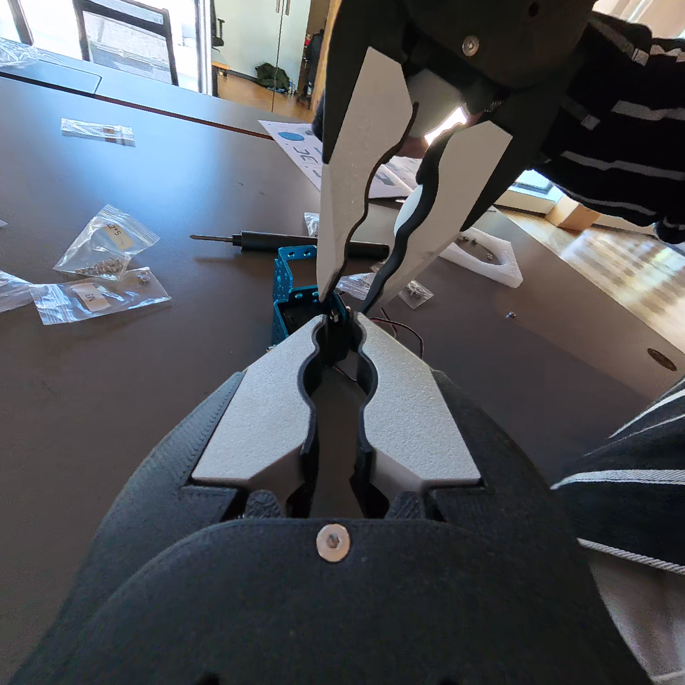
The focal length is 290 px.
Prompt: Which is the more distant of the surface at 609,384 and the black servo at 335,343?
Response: the surface at 609,384

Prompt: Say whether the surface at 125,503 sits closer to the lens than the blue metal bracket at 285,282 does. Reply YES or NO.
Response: YES

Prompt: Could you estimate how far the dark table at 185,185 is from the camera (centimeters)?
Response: 30.1 centimetres

